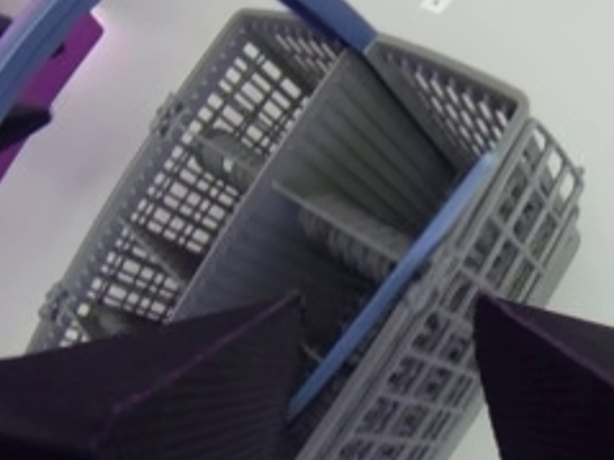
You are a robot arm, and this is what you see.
If you measured from the camera, how much farther would pixel (x=98, y=204) be than pixel (x=376, y=250), in millimetres? Answer in JSON.
Answer:
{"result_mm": 281}
If you measured from the camera, how much farther would pixel (x=556, y=283) be than pixel (x=517, y=222), in millimetres? Answer in JSON.
Answer:
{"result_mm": 49}
If you measured from the camera, how much farther would pixel (x=3, y=212) be than pixel (x=335, y=21), in millimetres? Answer in JSON.
Answer:
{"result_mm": 404}
how far away is pixel (x=335, y=21) from pixel (x=517, y=222)
(Unit: millimetres) Answer in JSON.
Answer:
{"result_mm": 90}
Is pixel (x=461, y=458) more than 400 mm from where the picture was taken? Answer in JSON.
Answer:
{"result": false}
Between pixel (x=461, y=458) and pixel (x=556, y=283), how far is it, in millimetres? Answer in JSON.
Answer:
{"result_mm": 89}
